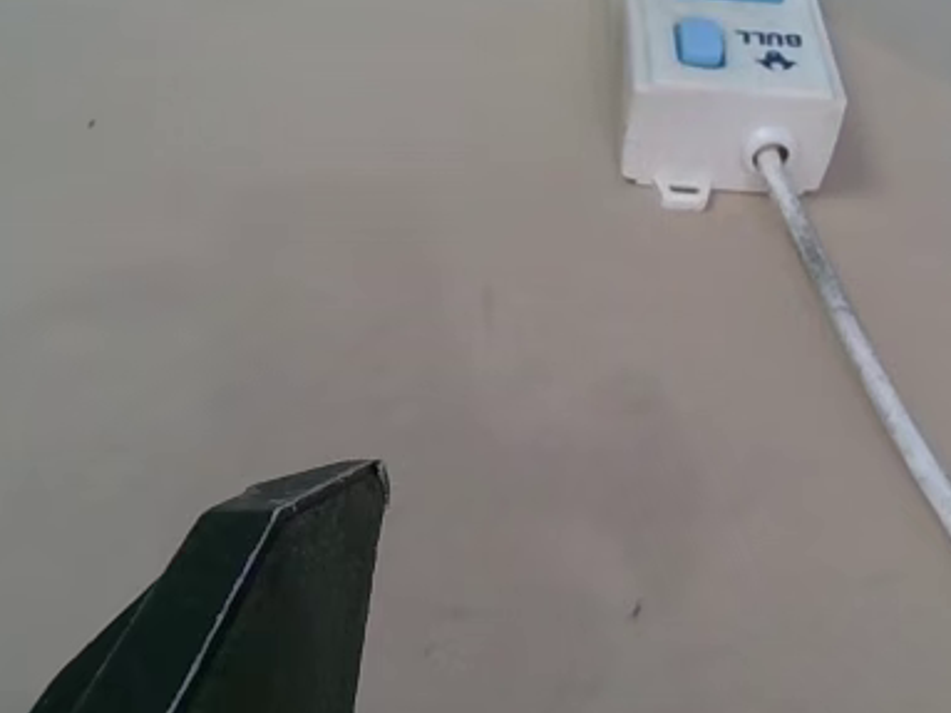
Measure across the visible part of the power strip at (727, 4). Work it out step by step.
Actual size ≈ 5.9 cm
Edges: (616, 10), (815, 1)
Size in pixels = √((815 - 616)² + (10 - 1)²) = 199 px
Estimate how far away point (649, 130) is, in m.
0.266
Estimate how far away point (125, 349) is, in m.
0.222
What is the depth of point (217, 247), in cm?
24.4
